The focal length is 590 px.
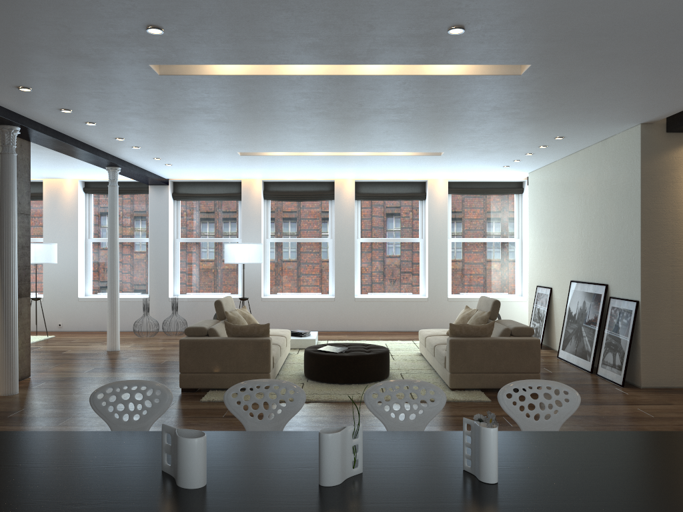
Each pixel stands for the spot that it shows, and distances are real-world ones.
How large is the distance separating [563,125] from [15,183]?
6.13 m

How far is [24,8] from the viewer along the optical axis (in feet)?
11.8

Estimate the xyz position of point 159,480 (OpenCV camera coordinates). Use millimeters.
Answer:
(-619, 764, 2015)

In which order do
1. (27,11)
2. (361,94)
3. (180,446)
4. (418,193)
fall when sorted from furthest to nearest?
(418,193), (361,94), (27,11), (180,446)

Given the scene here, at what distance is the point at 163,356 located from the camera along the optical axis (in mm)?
8818

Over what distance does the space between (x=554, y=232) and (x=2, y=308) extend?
771 cm

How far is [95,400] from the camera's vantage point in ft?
10.1

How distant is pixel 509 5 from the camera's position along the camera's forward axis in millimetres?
3533

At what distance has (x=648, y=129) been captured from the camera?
669 centimetres

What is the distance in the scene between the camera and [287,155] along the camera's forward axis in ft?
29.0

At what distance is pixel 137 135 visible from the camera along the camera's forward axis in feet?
24.2

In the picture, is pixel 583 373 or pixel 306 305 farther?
pixel 306 305

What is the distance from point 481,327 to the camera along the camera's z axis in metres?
6.54

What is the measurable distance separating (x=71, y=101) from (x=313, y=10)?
3.23m

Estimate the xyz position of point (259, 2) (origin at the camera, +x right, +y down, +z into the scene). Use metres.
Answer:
(-0.49, -1.50, 3.50)

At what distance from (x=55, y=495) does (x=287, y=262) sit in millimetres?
10149

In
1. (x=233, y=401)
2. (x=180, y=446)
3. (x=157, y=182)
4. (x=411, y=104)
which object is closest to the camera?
(x=180, y=446)

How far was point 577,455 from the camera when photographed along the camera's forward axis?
2265mm

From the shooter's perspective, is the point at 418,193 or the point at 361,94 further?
the point at 418,193

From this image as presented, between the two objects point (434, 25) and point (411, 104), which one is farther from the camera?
point (411, 104)

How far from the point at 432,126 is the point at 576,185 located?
115 inches

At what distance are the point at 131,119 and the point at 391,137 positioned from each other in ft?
10.2

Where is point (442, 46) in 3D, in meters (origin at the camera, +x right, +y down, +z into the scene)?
(0.72, -1.50, 4.23)
